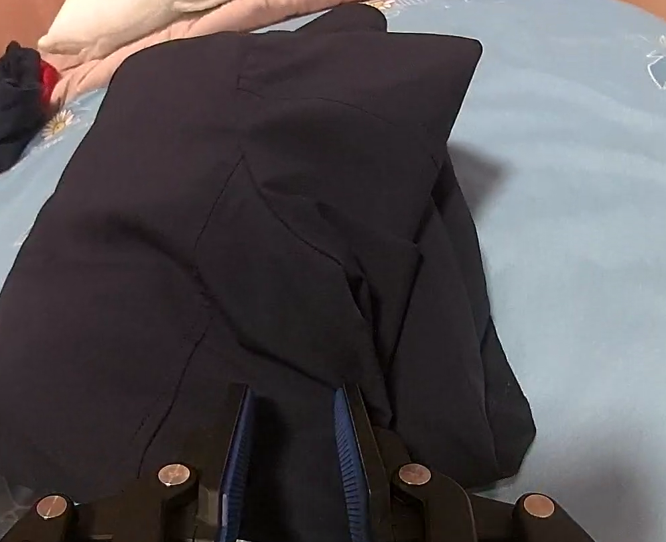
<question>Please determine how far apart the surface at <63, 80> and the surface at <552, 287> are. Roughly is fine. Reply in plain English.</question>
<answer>Looks like 88 cm.</answer>
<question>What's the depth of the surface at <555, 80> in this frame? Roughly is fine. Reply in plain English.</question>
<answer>The depth is 24 cm.</answer>
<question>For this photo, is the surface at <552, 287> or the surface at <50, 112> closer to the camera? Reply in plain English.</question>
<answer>The surface at <552, 287> is in front.</answer>
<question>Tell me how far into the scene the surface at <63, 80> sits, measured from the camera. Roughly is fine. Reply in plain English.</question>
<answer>Its depth is about 64 cm.</answer>
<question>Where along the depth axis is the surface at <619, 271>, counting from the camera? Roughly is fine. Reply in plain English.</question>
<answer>I'd say 14 cm.</answer>
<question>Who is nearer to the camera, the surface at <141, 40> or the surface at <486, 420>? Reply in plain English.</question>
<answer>The surface at <486, 420>, by the look of it.</answer>
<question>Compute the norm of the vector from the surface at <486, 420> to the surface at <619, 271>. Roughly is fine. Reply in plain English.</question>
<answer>Roughly 9 cm.</answer>
